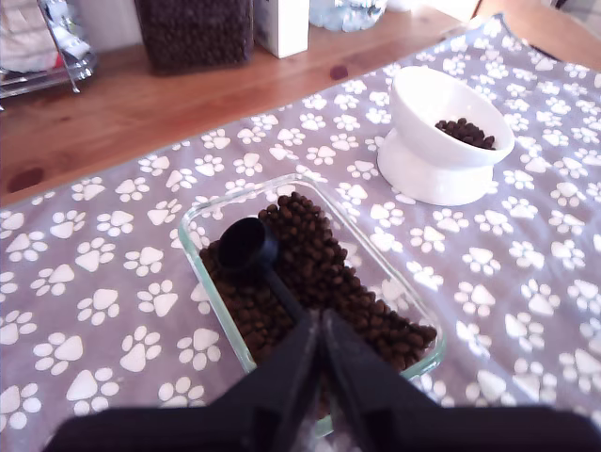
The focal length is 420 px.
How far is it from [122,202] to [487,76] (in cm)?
63.6

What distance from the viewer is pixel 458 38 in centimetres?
84.3

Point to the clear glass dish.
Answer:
(189, 247)

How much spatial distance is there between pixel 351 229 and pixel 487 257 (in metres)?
0.135

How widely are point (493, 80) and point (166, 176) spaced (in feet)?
1.891

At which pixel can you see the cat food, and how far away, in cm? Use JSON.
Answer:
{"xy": [324, 283], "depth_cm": 33.6}

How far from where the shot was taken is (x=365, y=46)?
2.645ft

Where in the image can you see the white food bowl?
(413, 99)

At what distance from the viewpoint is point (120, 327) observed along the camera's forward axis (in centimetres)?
33.4

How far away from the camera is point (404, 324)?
0.299 metres

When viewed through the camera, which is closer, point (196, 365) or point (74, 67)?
point (196, 365)

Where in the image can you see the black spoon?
[248, 247]

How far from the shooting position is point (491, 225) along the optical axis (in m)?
0.447

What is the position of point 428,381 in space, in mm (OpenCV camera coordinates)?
(94, 114, 312)

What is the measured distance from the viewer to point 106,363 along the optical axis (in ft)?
1.020

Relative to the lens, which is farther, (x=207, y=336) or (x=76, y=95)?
(x=76, y=95)

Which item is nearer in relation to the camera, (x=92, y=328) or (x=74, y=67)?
(x=92, y=328)

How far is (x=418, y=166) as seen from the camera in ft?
1.483

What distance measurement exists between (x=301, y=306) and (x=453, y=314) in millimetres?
135

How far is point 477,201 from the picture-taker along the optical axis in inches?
18.73

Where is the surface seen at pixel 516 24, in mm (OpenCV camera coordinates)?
(457, -426, 901)
